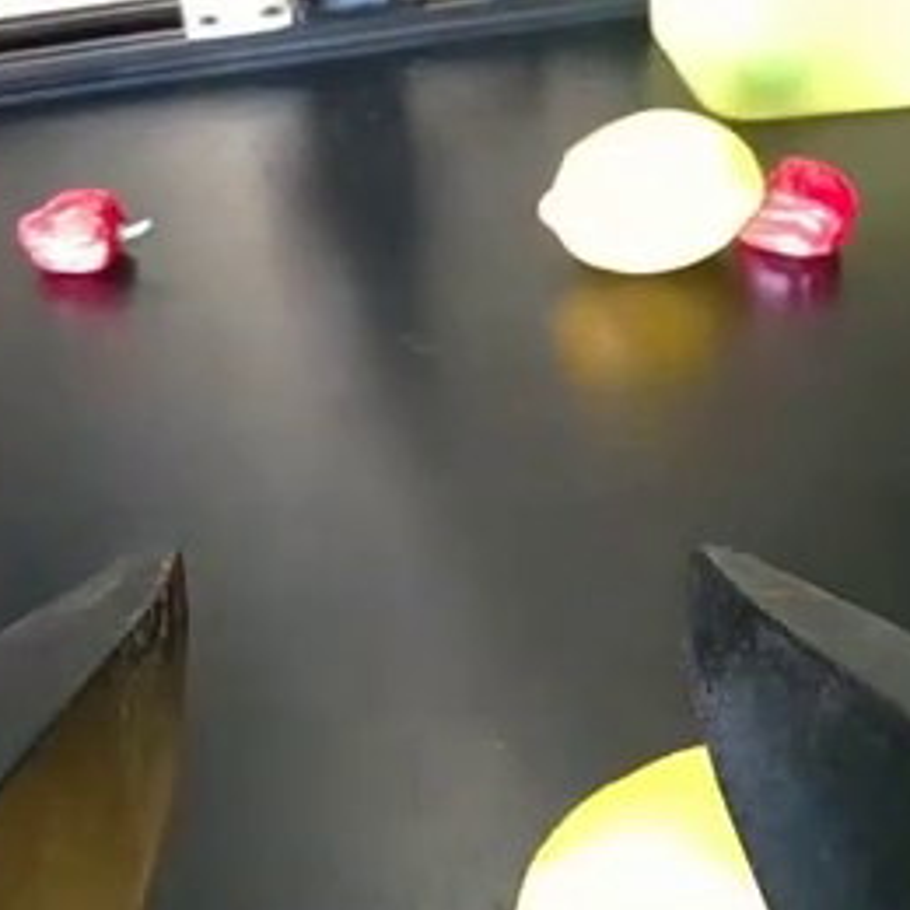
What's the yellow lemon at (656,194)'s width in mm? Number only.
60
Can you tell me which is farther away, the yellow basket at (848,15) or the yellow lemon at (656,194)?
yellow basket
